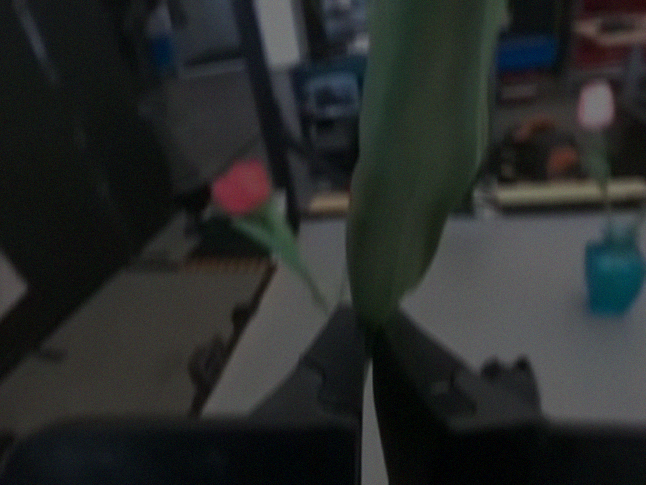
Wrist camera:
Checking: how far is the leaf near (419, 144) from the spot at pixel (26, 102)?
2.63 metres.
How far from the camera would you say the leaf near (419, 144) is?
0.09 metres.
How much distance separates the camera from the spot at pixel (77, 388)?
1.93 metres.
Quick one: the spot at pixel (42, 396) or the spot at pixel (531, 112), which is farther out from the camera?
The spot at pixel (531, 112).
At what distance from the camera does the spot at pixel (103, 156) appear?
2.63 metres.
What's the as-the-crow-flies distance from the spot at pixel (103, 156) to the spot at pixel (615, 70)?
3.79 metres.
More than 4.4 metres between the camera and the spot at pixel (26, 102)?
No.
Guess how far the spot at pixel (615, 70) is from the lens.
3.50 metres.
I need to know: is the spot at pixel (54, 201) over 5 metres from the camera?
No.
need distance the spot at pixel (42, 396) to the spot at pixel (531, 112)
3.69 metres.
